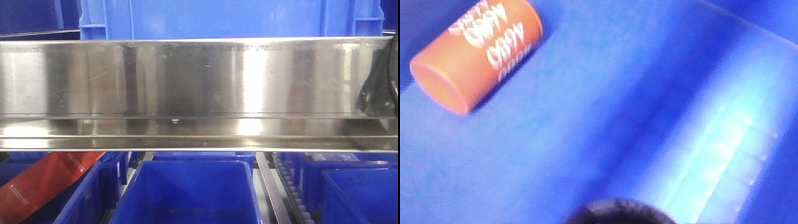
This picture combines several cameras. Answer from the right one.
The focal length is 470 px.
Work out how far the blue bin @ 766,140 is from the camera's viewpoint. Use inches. 13.5 in
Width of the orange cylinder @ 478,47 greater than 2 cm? yes
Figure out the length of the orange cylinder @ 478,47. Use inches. 3.7 in
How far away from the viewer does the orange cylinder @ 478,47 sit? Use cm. 31.0 cm
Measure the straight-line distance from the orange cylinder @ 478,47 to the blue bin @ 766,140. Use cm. 20.9 cm
